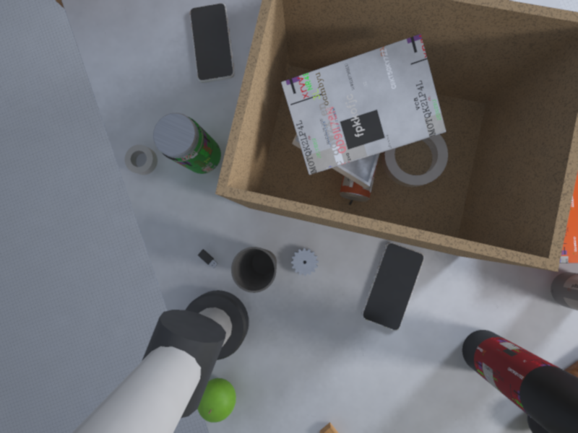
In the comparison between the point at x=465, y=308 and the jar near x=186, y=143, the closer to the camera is the jar near x=186, y=143.
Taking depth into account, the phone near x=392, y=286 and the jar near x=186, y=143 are 42.8 centimeters apart.
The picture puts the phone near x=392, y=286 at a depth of 55.9 centimeters.
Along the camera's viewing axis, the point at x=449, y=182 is 56.8 centimeters out.
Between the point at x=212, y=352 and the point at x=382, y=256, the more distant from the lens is the point at x=382, y=256.
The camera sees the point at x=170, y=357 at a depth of 34.0 centimeters.
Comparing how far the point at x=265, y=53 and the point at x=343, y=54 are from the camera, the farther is the point at x=343, y=54.
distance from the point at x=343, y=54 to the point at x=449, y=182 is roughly 29.7 centimeters
